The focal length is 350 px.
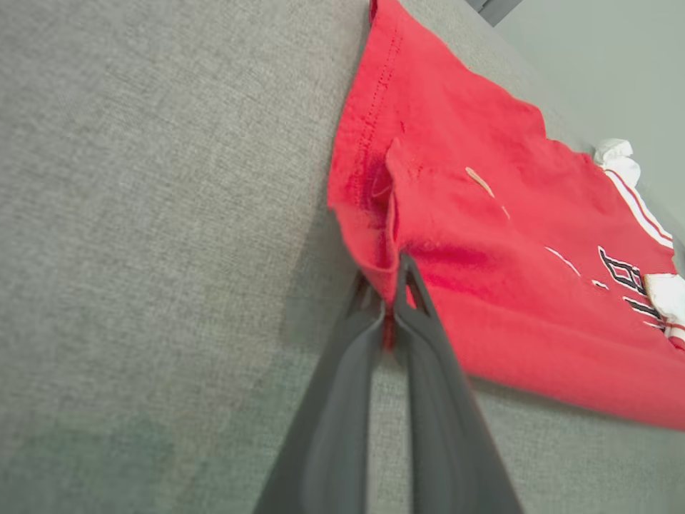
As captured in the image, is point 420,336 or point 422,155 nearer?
point 420,336

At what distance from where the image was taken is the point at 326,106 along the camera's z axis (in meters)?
0.164

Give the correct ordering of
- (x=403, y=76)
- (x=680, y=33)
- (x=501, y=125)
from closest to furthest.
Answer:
(x=403, y=76)
(x=501, y=125)
(x=680, y=33)

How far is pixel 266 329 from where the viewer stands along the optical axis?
127mm

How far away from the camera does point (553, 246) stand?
0.220m

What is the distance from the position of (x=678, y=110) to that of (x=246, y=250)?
0.970m

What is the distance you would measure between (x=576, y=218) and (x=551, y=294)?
0.106m

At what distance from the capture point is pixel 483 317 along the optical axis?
162 millimetres

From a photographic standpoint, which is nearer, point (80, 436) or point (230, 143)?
point (80, 436)

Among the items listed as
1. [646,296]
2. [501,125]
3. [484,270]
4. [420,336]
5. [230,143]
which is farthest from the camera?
[646,296]

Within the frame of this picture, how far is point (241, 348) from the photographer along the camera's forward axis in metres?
0.123

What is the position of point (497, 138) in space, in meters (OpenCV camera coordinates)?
(0.106, -0.081, 0.226)

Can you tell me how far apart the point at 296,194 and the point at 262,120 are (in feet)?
0.112

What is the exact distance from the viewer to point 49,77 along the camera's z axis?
0.372 feet

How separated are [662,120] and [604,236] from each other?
71.2 cm

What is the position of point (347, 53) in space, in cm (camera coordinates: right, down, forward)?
(0.3, -11.0, 18.3)

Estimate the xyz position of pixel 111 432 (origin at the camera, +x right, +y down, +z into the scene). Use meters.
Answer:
(-0.065, 0.050, 0.104)

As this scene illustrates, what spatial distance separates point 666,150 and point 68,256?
1.101 metres

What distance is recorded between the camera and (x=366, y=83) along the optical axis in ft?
0.584

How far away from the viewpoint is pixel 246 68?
14.9 cm

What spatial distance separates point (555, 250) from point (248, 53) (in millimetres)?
213

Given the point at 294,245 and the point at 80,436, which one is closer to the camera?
the point at 80,436

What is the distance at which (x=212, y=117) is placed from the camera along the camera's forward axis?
13.6 centimetres
